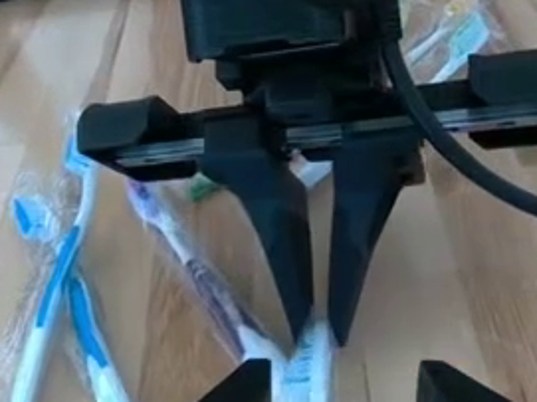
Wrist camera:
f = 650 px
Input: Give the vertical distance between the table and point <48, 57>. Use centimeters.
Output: around 0cm
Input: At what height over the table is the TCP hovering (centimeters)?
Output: around 12cm
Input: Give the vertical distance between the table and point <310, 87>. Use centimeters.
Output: around 8cm
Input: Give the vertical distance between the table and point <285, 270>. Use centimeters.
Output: around 3cm
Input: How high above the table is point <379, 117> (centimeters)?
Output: around 7cm
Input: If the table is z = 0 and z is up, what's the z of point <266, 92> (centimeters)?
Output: around 8cm
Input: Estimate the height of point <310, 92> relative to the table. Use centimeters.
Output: around 8cm
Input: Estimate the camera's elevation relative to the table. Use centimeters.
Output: around 21cm
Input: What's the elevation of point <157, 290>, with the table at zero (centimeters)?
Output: around 0cm
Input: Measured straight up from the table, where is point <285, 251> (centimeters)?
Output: around 4cm
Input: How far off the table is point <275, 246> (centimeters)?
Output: around 4cm
